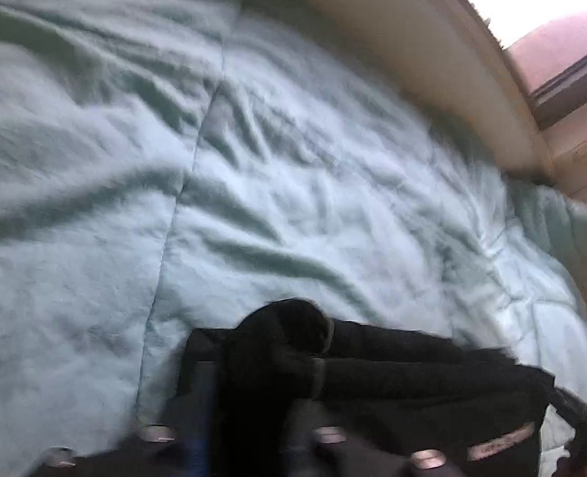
Query: Not the pixel distance, the real one: how far is point (165, 77) from the pale green bed cover at (94, 189), in inches? A rough figure will do. Answer in JSON.
Result: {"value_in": 5}
Query: Which has more distance from the camera: point (109, 253) or point (102, 116)? Answer in JSON.
Result: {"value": "point (102, 116)"}
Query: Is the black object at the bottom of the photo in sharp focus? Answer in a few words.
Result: No, it's blurry
Query: What depth does the camera see point (408, 250) at, in inches? A rough figure will do. Answer in JSON.
Result: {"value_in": 15}
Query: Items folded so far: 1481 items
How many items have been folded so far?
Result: So far, 1481 items have been folded.
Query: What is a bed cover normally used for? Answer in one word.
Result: Sleeping
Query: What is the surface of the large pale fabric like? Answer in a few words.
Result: Wrinkled, with stitched seam lines
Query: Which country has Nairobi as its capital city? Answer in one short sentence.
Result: Nairobi is the capital of Kenya.
Query: what is distance of the pale green bed cover at (94, 189) to the camera
Answer in inches. A rough figure will do. Answer in JSON.
Result: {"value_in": 7}
